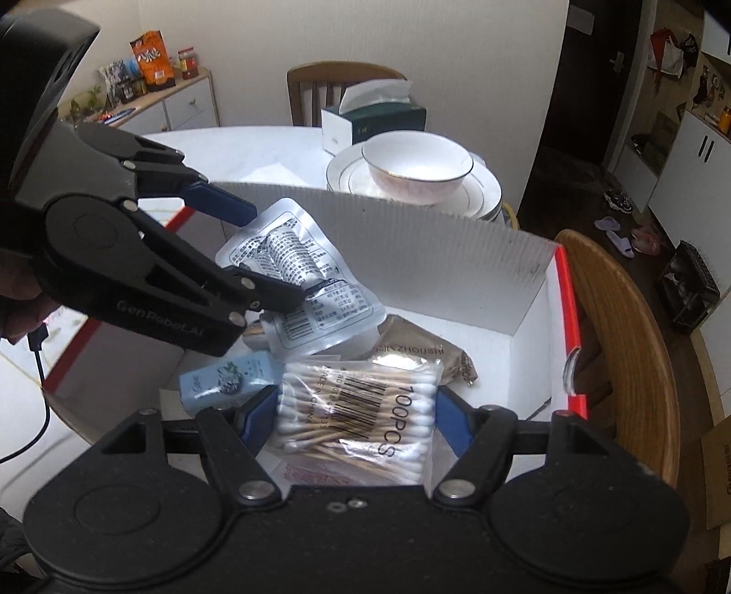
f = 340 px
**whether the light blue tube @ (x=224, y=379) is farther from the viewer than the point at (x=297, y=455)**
yes

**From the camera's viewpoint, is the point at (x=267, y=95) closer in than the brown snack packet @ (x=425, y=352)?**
no

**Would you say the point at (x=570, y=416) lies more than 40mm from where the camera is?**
yes

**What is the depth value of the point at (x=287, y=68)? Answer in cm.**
about 100.9cm

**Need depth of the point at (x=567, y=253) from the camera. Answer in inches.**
about 14.9in

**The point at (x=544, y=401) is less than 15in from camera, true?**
yes

